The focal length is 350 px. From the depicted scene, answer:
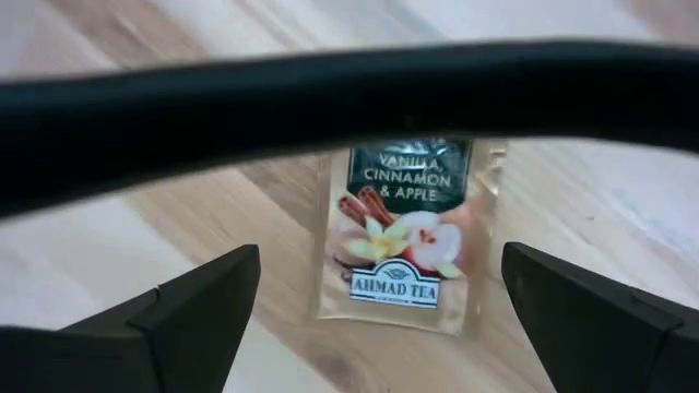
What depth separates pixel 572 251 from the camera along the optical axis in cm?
12.8

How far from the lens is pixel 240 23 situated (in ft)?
0.453

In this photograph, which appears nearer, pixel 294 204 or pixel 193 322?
pixel 193 322

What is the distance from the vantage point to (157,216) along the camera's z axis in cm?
15.1

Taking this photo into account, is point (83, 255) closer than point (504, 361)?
No

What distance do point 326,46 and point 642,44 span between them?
110 mm

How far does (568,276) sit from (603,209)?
6.3cm

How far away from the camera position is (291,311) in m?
0.146

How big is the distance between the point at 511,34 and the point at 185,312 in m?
0.133

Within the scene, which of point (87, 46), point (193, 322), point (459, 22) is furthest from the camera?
point (87, 46)

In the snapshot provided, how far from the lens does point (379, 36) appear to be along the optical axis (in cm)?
13.1

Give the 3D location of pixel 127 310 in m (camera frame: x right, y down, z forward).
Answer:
(-0.042, 0.021, 0.066)

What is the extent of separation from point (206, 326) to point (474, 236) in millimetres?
97

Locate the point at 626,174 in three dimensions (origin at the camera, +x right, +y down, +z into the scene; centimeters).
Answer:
(9.7, -0.9, 12.4)

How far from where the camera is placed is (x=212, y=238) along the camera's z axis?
14.8cm

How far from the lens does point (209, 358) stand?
78 millimetres

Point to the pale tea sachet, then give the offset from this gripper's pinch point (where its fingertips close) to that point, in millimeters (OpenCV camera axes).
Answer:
(403, 236), offset (10, -5, 27)

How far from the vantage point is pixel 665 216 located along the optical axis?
12.3cm
